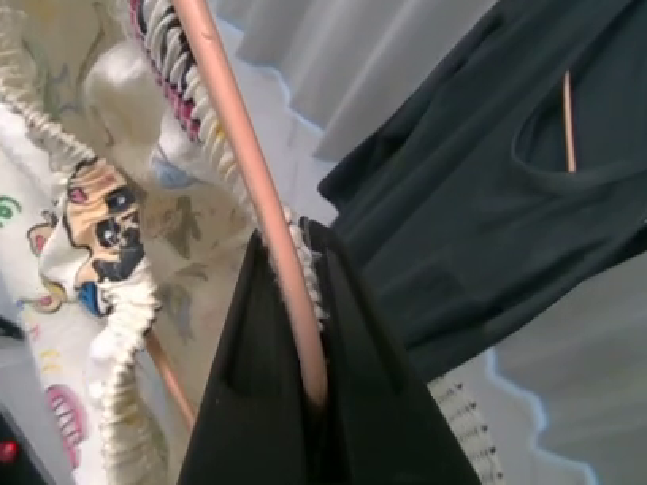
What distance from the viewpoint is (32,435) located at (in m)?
0.70

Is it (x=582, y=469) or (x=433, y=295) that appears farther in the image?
(x=582, y=469)

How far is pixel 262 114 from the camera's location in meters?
1.56

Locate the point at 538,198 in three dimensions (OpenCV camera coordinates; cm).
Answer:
(16.0, -3.3, 41.5)

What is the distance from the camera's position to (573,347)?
1.31m

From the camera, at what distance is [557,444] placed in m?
1.46

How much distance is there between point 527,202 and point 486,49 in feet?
0.83

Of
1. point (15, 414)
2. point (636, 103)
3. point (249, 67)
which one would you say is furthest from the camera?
point (249, 67)

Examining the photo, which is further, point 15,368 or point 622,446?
point 622,446

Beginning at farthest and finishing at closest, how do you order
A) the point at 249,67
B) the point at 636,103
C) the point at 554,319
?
1. the point at 249,67
2. the point at 554,319
3. the point at 636,103

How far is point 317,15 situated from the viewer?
1446 mm

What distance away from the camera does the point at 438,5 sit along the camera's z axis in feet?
3.86

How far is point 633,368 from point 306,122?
1.06 metres

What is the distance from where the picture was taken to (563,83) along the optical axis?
18.10 inches

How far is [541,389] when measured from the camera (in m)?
1.44

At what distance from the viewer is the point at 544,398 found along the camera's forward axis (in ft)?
4.73

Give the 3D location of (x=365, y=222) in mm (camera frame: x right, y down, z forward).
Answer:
(54, -28, 721)

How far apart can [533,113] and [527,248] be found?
0.14m

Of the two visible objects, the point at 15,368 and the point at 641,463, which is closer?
the point at 15,368

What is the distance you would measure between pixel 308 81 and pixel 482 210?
1168 millimetres

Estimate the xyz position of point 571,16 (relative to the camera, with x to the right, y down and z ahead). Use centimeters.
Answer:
(21.3, -19.7, 48.1)

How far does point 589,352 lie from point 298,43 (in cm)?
113.6

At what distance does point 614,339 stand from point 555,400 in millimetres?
272
